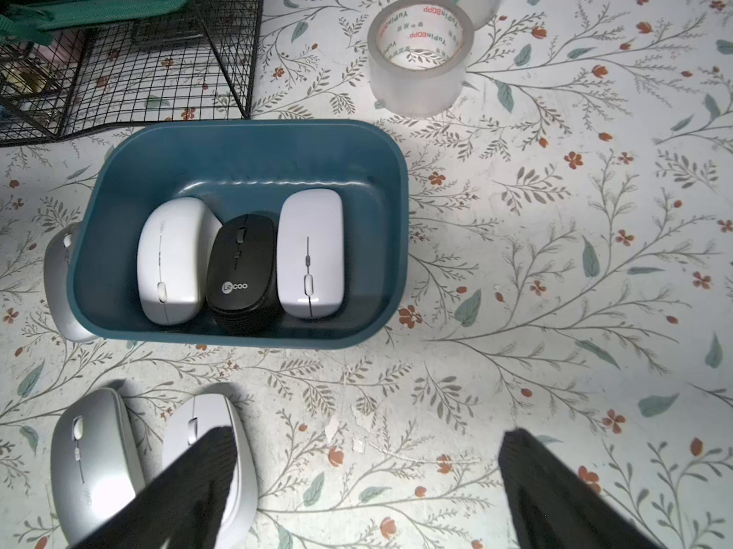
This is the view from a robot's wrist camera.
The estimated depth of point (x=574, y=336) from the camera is 244mm.
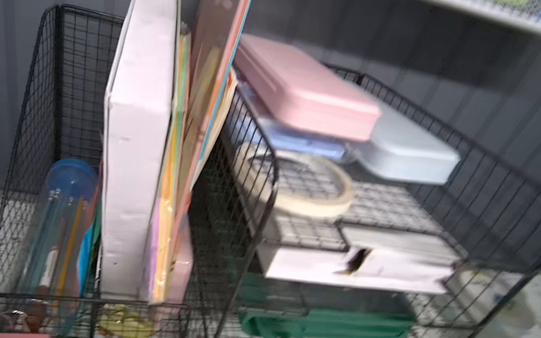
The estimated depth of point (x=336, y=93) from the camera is 307mm.
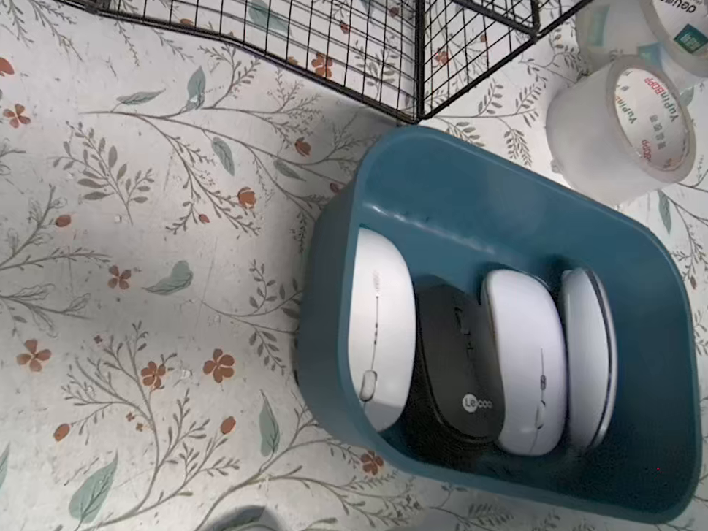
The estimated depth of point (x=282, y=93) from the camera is 315mm.
